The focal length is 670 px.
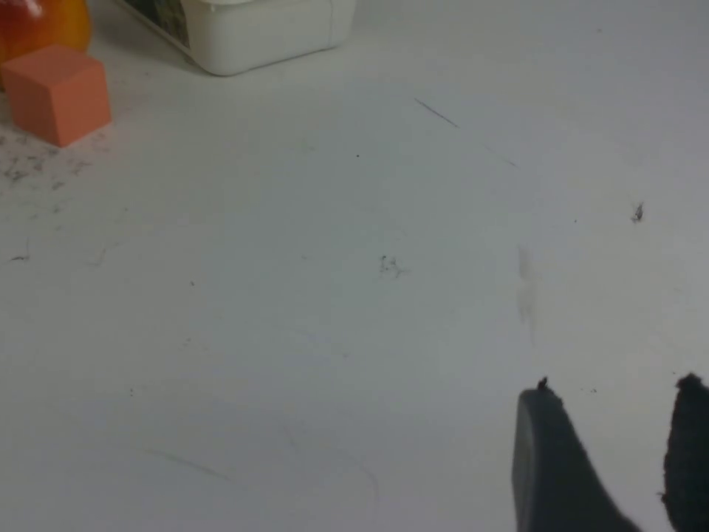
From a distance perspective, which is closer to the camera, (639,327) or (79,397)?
(79,397)

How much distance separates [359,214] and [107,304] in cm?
12.8

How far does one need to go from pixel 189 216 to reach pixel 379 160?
0.11 m

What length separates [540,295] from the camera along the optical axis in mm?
309

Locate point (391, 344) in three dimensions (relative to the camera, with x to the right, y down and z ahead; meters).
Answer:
(0.015, 0.033, 0.277)

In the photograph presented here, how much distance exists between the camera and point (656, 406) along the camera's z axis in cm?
26.8

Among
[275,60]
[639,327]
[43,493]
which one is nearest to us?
[43,493]

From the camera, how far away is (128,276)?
29.1 centimetres

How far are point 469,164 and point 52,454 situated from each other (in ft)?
0.85

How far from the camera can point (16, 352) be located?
10.09 inches

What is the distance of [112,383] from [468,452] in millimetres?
134

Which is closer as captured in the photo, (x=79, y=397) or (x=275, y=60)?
(x=79, y=397)

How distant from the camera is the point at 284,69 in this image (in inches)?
17.46

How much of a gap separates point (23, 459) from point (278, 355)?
96 millimetres

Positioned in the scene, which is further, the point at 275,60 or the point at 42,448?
the point at 275,60

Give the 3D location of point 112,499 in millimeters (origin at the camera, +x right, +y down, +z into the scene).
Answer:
(-78, 76, 217)

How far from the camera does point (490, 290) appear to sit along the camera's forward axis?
30.7 cm

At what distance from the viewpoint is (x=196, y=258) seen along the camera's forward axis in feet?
1.00

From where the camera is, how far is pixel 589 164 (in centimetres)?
39.4

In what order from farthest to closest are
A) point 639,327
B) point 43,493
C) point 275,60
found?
point 275,60, point 639,327, point 43,493

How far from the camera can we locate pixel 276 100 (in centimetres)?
41.4

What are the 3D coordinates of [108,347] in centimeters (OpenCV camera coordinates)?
(-9.6, 3.2, 26.2)

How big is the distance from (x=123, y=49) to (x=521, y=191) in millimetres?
275
